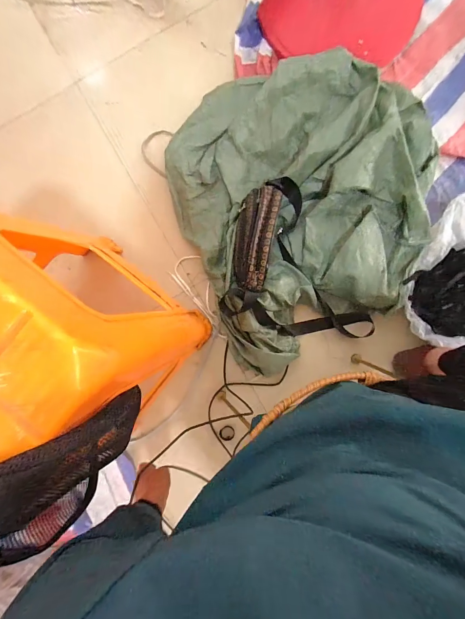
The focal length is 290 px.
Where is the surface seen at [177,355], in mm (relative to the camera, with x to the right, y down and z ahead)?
(-108, 90, 568)

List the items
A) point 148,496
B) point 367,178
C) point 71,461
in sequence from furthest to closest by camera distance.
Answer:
1. point 367,178
2. point 148,496
3. point 71,461

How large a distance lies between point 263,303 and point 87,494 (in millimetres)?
464

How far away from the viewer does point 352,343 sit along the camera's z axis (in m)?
0.721

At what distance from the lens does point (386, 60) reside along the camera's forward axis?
73.1cm

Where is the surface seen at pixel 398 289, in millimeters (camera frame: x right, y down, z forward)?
(370, -45, 639)

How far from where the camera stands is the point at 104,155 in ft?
2.443

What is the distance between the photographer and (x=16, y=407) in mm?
254

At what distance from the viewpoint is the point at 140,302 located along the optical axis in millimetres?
834

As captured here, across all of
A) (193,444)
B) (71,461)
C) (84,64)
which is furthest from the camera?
(84,64)

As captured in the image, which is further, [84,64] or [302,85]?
[84,64]

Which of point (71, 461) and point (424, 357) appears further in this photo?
point (424, 357)

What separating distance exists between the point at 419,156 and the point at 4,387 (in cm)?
86.4

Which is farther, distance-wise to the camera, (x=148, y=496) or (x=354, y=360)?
(x=354, y=360)

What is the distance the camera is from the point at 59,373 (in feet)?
0.844

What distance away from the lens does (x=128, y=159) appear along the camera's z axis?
29.40 inches

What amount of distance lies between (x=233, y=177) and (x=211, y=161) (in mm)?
65

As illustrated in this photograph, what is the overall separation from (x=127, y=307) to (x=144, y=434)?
13.50 inches

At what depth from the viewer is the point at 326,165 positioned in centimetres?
64.8

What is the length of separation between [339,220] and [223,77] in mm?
470

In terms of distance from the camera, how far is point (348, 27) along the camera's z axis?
71.1 cm

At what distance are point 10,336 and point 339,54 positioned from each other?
772 mm

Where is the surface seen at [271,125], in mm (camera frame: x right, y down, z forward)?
(90, -422, 658)
